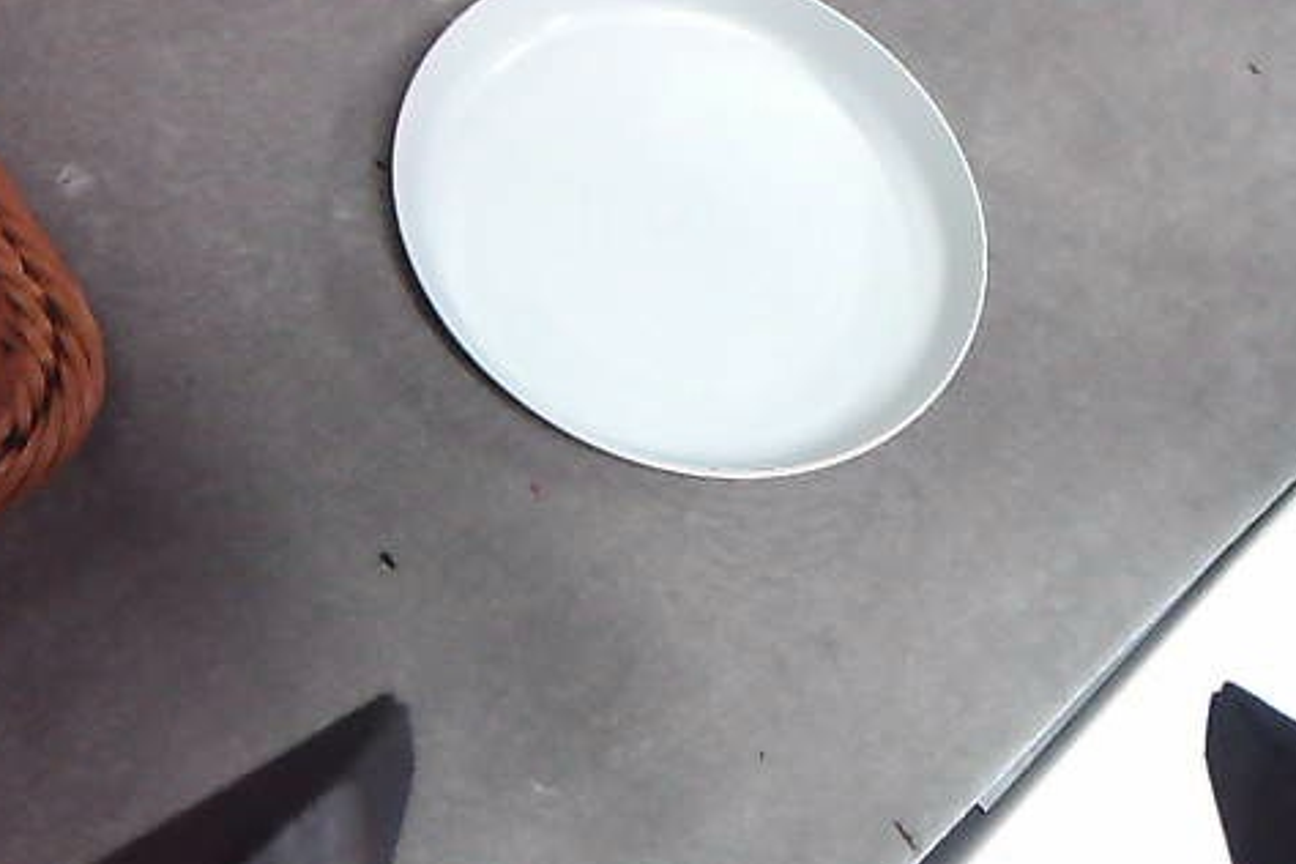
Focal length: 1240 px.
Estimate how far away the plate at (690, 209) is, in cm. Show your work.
Real size ≈ 18.7 cm
Opposite edges: (413, 77), (965, 353)
Apparent size = √((965 − 413)² + (353 − 77)²) = 617 px
Distance from the camera = focal length × real size / apparent size = 1240 × 18.7 / 617 = 37.6 cm
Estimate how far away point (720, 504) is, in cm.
36.3
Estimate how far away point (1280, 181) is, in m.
0.492
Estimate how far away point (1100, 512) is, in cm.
40.5
